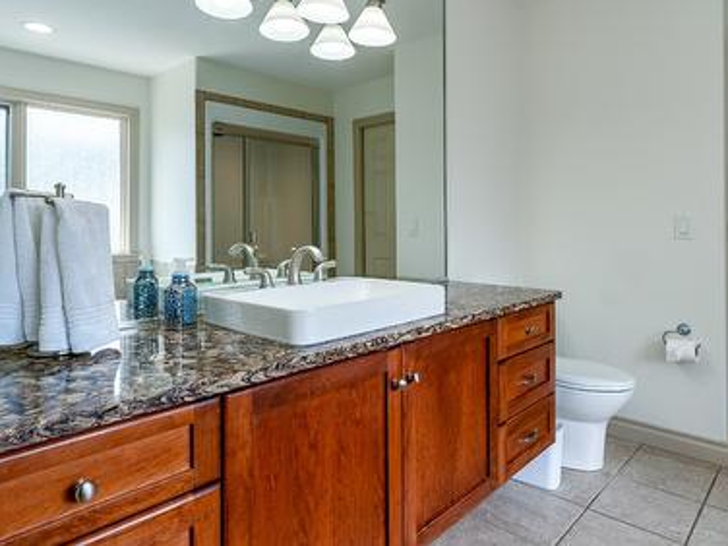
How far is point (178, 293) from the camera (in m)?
1.41
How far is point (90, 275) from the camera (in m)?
1.08
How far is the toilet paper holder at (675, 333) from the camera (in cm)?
244.8
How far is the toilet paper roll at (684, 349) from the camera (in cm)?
235.8
